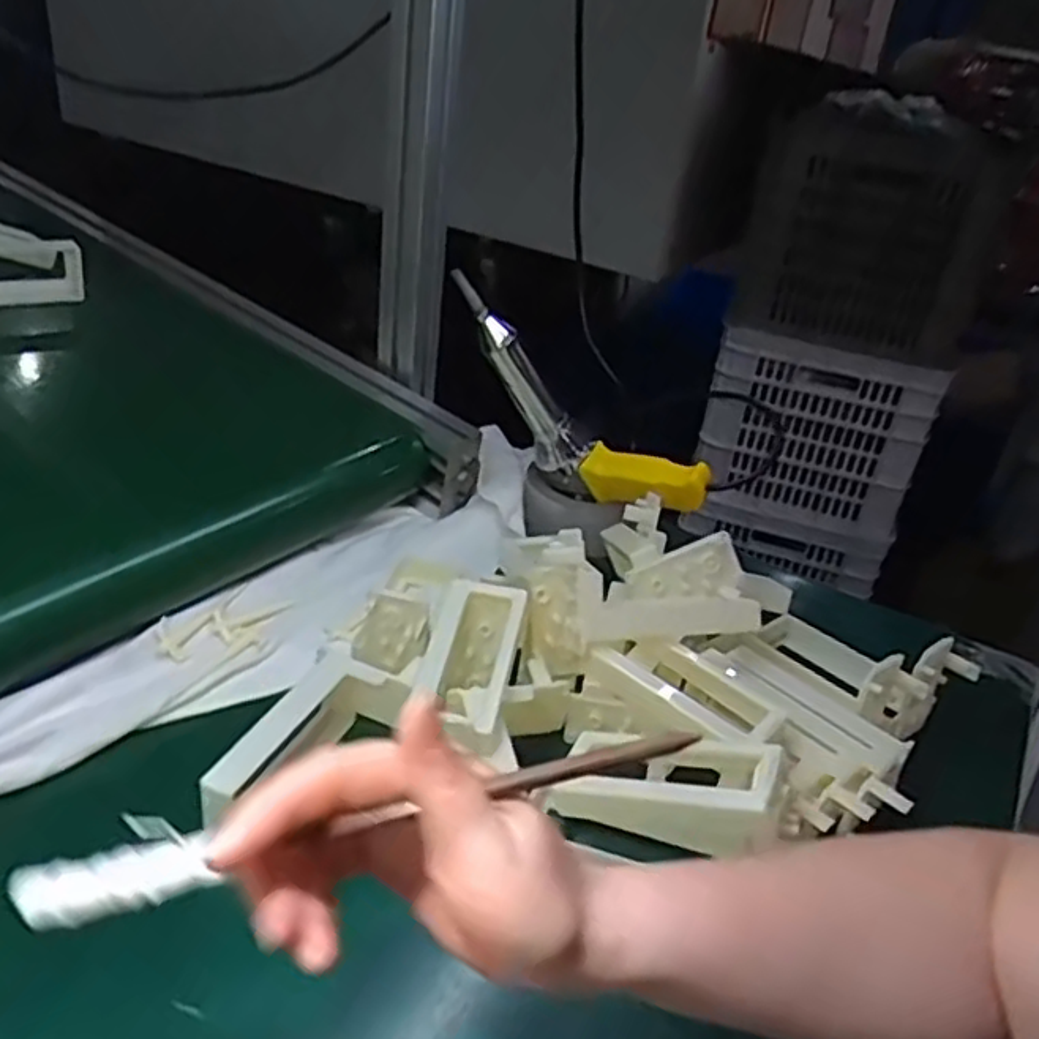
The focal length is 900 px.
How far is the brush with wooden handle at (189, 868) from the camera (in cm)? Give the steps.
Opposite edges: (8, 886), (697, 740)
Real size across the line of sight ≈ 22.8 cm
Size in the image = sqrt((697 - 8)^2 + (886 - 740)^2) = 704 px
Distance = focal length * real size / size in the image = 900 * 22.8 / 704 = 29.1 cm
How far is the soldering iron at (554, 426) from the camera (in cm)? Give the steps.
Opposite edges: (450, 273), (711, 482)
Real size across the line of sight ≈ 26.9 cm
Size in the image = sqrt((711 - 450)^2 + (482 - 273)^2) = 334 px
Distance = focal length * real size / size in the image = 900 * 26.9 / 334 = 72.5 cm
